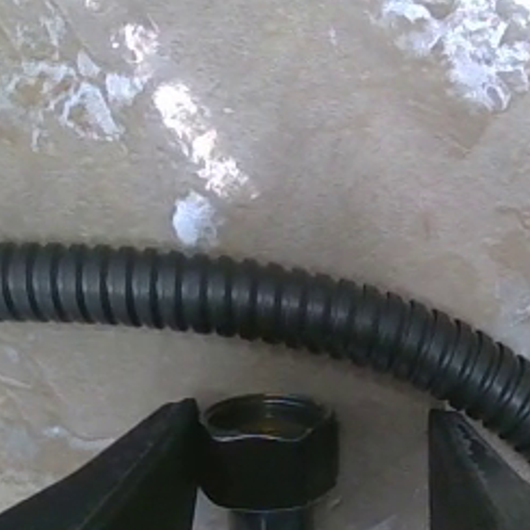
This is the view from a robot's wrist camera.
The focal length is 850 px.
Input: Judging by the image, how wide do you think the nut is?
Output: 2.3cm
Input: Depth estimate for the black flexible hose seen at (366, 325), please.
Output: 14.1cm
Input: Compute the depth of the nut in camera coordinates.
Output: 13.6cm
